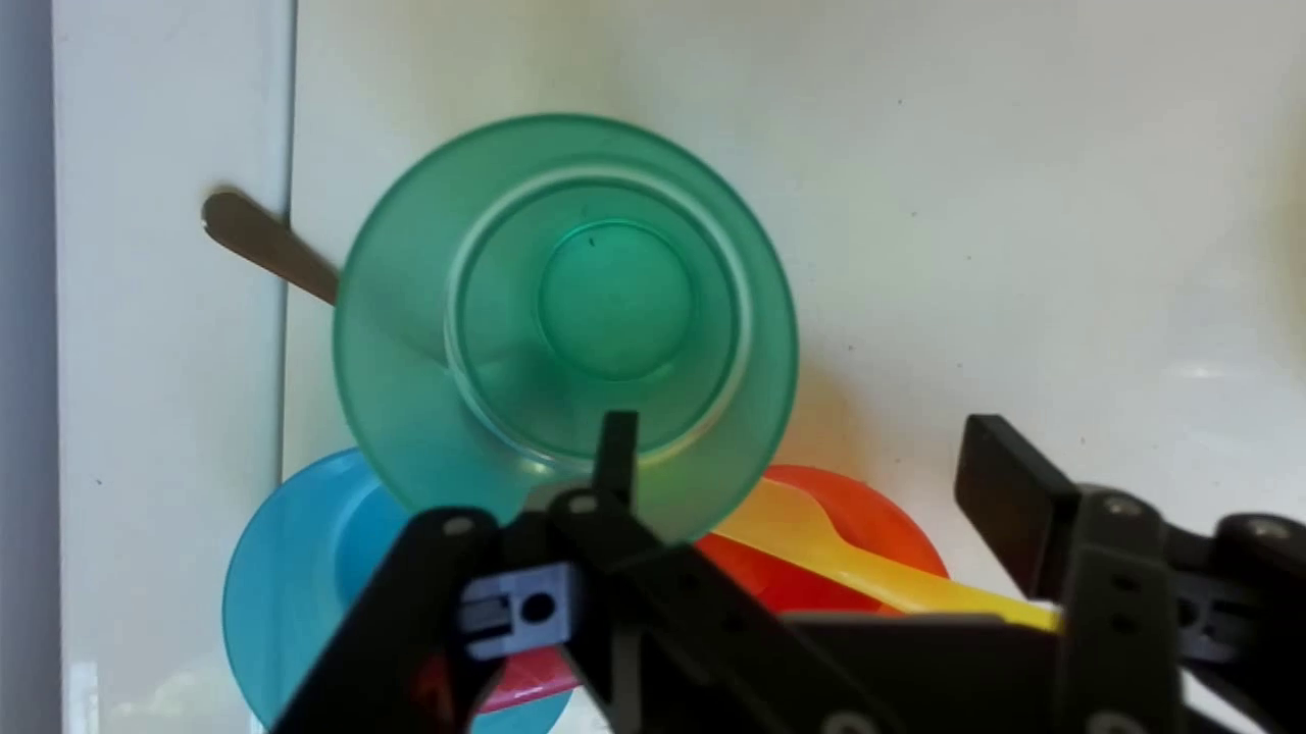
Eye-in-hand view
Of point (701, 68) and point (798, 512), point (701, 68) is lower.
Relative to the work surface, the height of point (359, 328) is 5.2 inches.
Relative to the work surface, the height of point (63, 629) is 0.0 inches.
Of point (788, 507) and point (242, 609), point (242, 609) is lower.
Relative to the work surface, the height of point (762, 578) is 1.1 inches.
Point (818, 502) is 1.7 inches above the work surface.
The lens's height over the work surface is 10.8 inches.
